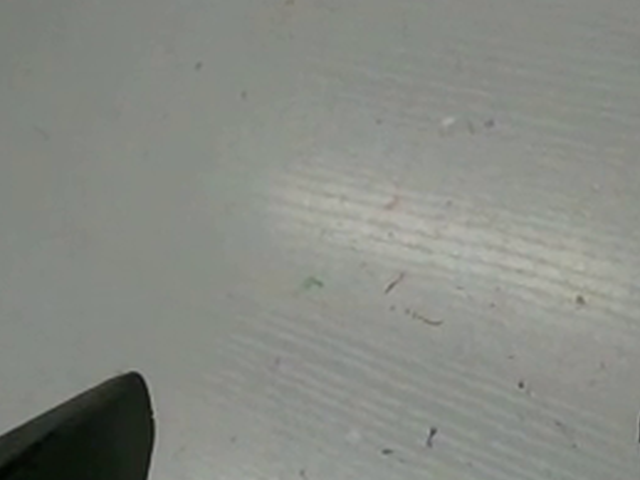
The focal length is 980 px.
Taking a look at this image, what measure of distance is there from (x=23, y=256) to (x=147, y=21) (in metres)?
0.106

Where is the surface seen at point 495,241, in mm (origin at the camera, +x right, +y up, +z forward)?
(56, 0, 306)

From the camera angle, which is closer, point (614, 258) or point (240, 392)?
point (614, 258)

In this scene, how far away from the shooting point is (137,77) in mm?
396

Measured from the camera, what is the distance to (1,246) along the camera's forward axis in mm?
411

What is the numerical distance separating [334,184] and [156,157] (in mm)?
80

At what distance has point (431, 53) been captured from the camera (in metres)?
0.334

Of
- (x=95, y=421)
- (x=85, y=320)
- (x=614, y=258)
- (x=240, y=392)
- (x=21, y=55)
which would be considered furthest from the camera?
(x=21, y=55)

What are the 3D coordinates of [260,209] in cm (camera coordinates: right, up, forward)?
(-2.0, 1.1, 35.3)

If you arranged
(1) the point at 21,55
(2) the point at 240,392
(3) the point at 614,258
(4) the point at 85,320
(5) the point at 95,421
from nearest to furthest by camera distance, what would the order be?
(5) the point at 95,421
(3) the point at 614,258
(2) the point at 240,392
(4) the point at 85,320
(1) the point at 21,55

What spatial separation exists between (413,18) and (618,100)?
0.266ft

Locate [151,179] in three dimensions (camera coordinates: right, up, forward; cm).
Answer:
(-6.3, 2.3, 38.1)

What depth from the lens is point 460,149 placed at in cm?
32.0

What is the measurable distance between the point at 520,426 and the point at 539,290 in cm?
4.2

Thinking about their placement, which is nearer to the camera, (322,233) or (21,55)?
(322,233)

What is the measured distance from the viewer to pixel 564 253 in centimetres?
29.4

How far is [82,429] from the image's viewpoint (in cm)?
12.4

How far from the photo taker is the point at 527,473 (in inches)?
11.19

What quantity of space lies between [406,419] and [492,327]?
4.0 centimetres

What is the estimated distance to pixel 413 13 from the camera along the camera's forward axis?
0.341 meters

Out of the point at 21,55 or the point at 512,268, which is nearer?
the point at 512,268

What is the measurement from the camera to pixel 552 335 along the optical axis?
290 mm

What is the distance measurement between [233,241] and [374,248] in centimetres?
5.7
